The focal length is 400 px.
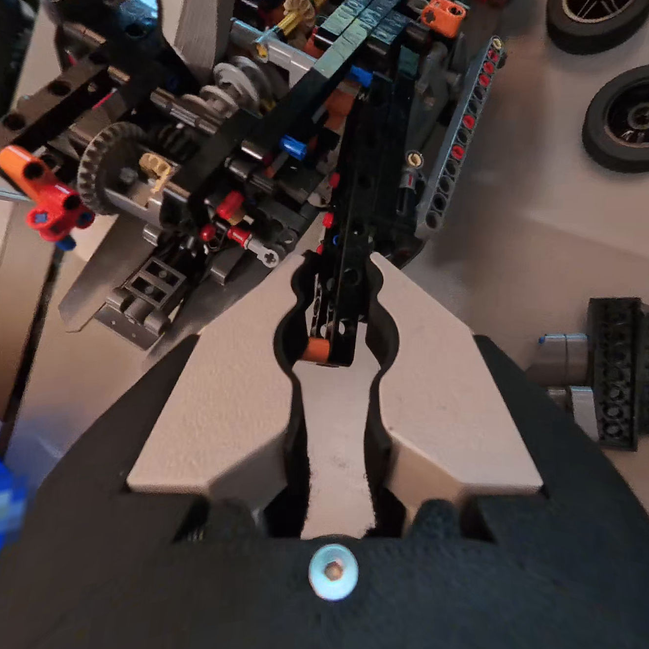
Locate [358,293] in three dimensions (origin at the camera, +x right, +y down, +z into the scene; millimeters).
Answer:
(11, -10, 124)

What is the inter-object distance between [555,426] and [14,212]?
20.76 inches

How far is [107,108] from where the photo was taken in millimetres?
112

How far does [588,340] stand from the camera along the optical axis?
163mm

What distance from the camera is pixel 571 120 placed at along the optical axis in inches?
7.09

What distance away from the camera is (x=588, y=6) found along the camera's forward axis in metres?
0.166

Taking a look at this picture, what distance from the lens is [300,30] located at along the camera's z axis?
0.132m

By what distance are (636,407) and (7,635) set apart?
0.196 m

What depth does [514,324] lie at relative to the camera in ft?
0.626

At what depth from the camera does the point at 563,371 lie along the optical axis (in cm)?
17.0

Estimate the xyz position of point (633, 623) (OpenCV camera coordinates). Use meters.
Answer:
(0.038, 0.036, 0.049)

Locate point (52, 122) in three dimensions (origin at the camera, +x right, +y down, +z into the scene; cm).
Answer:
(-7.8, -5.9, 11.3)

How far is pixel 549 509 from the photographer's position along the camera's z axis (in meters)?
0.061

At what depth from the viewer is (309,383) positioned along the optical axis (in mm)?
246

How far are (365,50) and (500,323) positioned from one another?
13.5 centimetres
